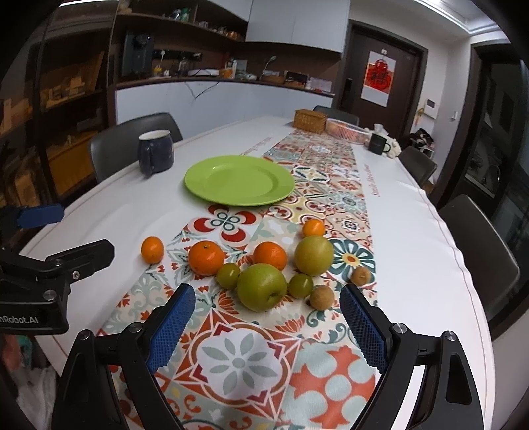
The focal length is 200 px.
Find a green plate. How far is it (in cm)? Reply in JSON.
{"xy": [239, 180], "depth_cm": 40.7}
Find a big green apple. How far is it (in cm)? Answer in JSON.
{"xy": [262, 286], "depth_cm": 18.1}
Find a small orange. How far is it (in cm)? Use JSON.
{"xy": [152, 249], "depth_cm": 21.5}
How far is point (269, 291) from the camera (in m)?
0.182
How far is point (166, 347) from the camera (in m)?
0.071
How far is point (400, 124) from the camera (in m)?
1.848
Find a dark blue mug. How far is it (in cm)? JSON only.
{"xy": [155, 155], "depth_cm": 37.9}
